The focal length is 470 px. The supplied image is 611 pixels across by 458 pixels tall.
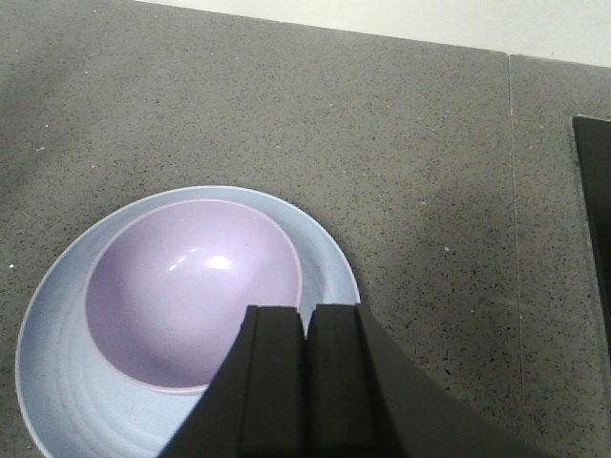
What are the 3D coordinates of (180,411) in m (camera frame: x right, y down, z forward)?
(-0.077, 0.125, 0.301)

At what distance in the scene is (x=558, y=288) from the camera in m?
0.366

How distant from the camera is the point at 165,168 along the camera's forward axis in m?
0.438

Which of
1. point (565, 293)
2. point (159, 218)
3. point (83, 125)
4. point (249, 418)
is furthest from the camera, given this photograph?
point (83, 125)

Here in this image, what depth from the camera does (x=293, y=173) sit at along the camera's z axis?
43.6cm

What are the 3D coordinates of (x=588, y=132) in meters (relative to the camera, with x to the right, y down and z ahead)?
(0.277, -0.079, 0.466)

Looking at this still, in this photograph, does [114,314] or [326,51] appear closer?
[114,314]

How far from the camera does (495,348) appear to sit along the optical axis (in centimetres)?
33.6

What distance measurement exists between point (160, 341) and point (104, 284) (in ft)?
0.170

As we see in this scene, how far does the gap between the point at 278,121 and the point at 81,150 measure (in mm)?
189

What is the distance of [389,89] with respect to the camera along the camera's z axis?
1.689ft

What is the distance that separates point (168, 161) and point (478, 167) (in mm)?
289

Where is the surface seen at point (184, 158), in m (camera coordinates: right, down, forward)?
(-0.112, -0.051, 0.446)

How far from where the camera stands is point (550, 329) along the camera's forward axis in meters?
0.345

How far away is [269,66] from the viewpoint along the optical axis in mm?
539

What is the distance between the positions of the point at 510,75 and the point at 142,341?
46.4cm

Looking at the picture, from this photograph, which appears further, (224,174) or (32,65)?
(32,65)

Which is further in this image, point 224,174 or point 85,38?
point 85,38

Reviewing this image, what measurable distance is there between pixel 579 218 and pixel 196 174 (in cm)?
33.7

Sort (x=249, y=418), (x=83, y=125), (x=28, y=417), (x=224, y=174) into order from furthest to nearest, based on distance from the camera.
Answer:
(x=83, y=125)
(x=224, y=174)
(x=28, y=417)
(x=249, y=418)

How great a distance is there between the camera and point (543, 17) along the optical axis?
519mm

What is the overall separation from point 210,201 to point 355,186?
5.74 inches

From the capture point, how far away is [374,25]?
0.572m
